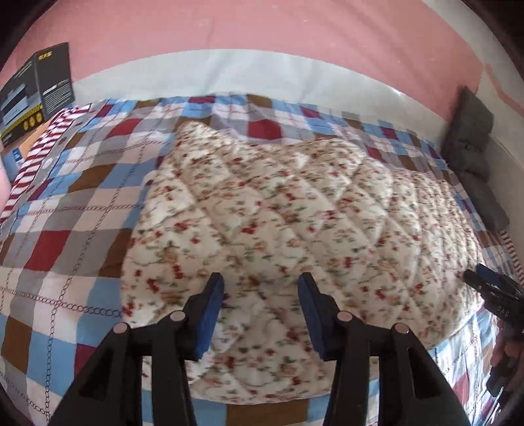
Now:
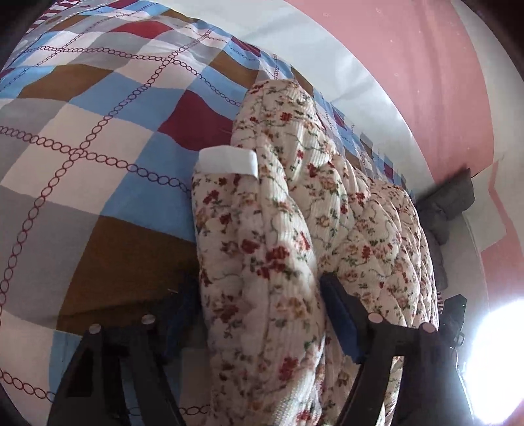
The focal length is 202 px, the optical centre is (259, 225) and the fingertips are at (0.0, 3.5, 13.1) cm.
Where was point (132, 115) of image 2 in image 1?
[132, 183]
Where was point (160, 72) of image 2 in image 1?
[142, 152]
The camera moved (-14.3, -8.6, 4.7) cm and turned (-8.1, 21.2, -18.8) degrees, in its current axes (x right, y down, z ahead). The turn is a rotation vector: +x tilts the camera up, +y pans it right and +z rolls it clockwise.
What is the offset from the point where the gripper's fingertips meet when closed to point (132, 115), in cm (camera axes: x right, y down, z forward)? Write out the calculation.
Match in image 1: (132, 183)
Lens distortion: too large to triangulate
Depth ≈ 12.0 cm
Right of the camera ≈ -10.2 cm
Down from the camera ≈ -8.8 cm
Offset = (right, down, depth) − fingertips = (-10.2, -8.8, 12.0) − (0.0, 3.5, 13.1) = (-10.2, -12.3, -1.1) cm
Would closing now pinch that exact spot? no
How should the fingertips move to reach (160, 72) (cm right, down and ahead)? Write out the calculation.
Match in image 1: (142, 152)
Lens distortion: too large to triangulate
Depth ≈ 14.6 cm
Right of the camera ≈ -10.3 cm
Down from the camera ≈ -15.9 cm
Offset = (right, down, depth) − fingertips = (-10.3, -15.9, 14.6) − (0.0, 3.5, 13.1) = (-10.3, -19.4, 1.5) cm
Would closing now pinch that exact spot? no
